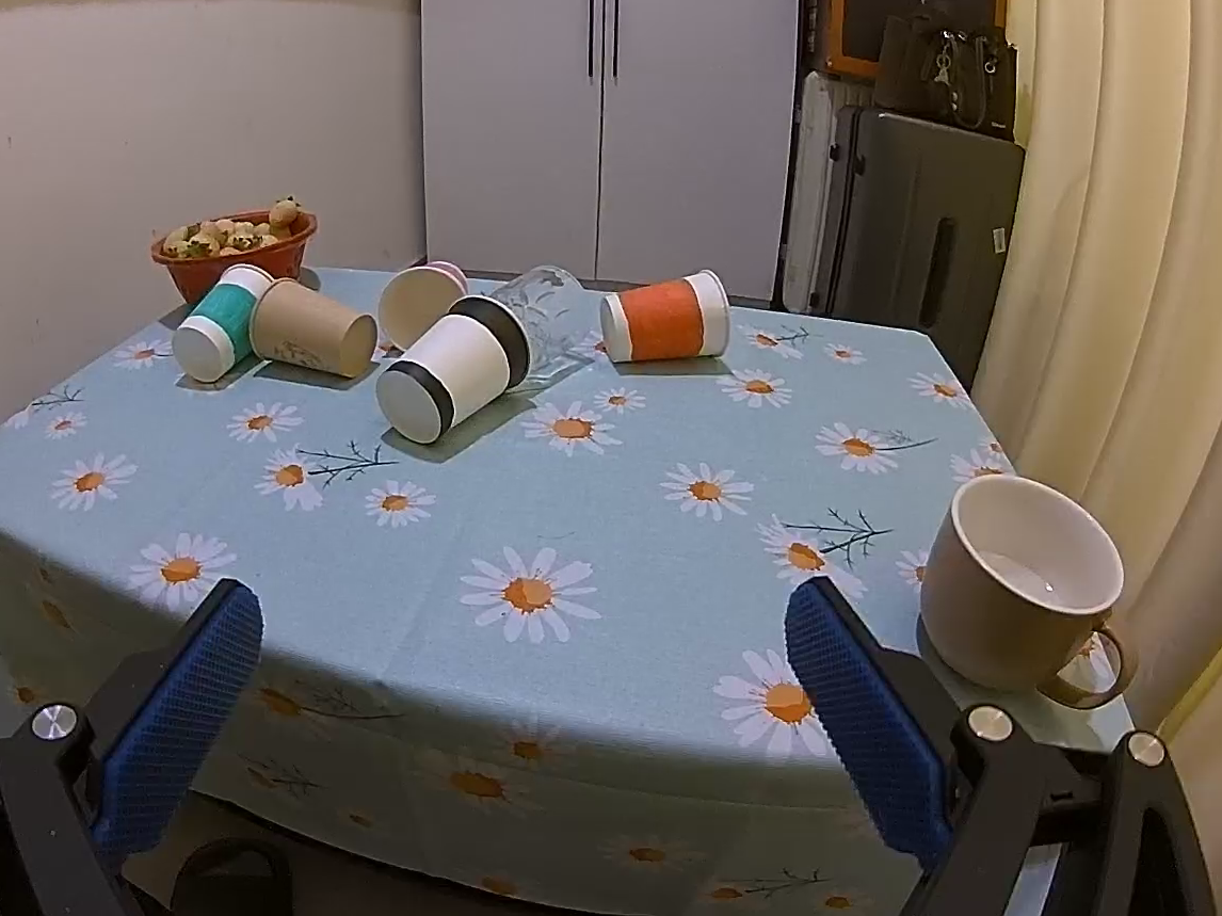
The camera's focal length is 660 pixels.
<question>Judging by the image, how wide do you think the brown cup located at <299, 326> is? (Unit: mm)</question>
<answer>56 mm or so.</answer>
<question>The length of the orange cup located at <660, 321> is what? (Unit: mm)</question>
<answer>around 102 mm</answer>
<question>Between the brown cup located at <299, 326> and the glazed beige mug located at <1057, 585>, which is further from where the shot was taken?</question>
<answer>The farther one is the brown cup.</answer>
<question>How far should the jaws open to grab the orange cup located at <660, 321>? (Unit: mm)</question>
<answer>Probably around 60 mm.</answer>
